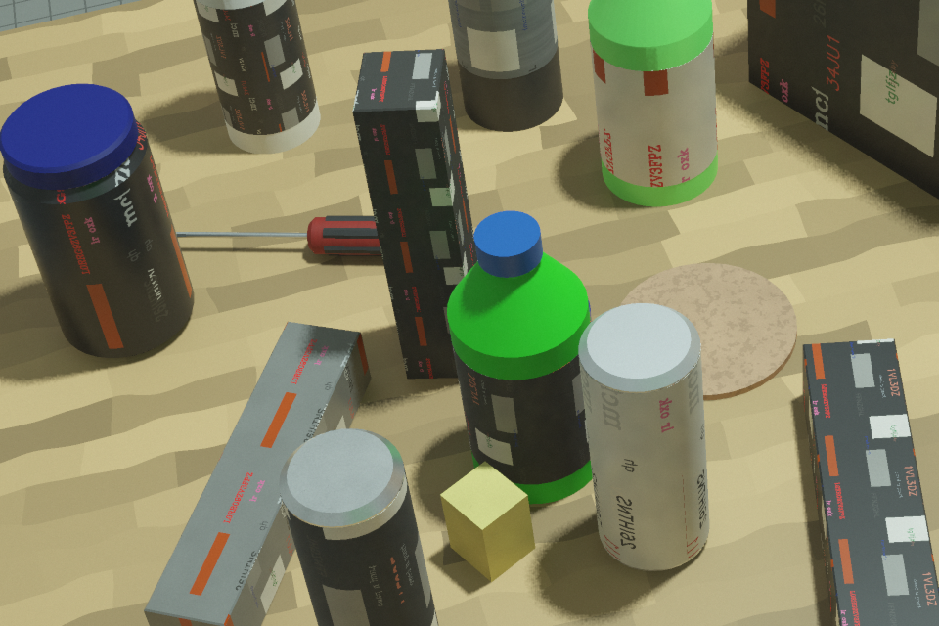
width of the can near (647, 434) in scene: 5.2 cm
closer to camera (the coaster vs the bottle near (522, 360)): the bottle
